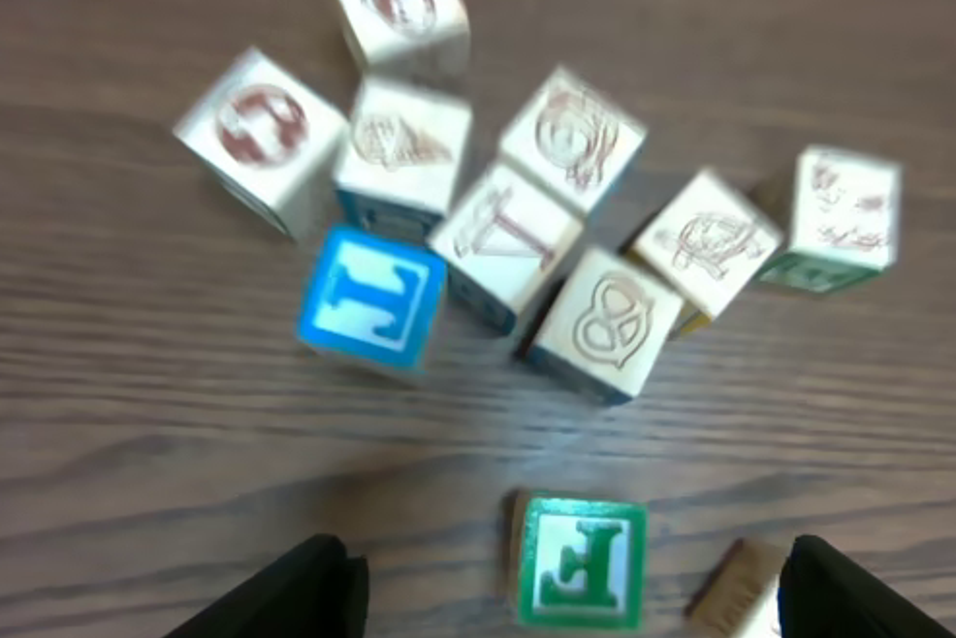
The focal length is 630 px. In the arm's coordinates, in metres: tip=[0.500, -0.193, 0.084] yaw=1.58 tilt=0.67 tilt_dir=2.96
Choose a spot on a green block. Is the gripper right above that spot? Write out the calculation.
Green block: pixel (580, 563)
Spot straight below the gripper: (507, 531)
Error right in the image ≈ 0.017 m
Error up in the image ≈ -0.006 m
Image right, in the arm's axes = (cos(yaw), sin(yaw)) = (cos(1.58), sin(1.58)) = (-0.009, 1.000)
Image up, in the arm's axes = (-sin(yaw), cos(yaw)) = (-1.000, -0.009)
Move = error right · image right + error up · image up = 0.017 · (-0.009, 1.000) + (-0.006) · (-1.000, -0.009) = (0.006, 0.017) m
Target = tip + move = (0.500, -0.193) + (0.006, 0.017) = (0.506, -0.176) m
Length of the move = √(0.006² + 0.017²) = 0.018 m
Lined up (within 0.02 m)? 0.018 < 0.02, so yes
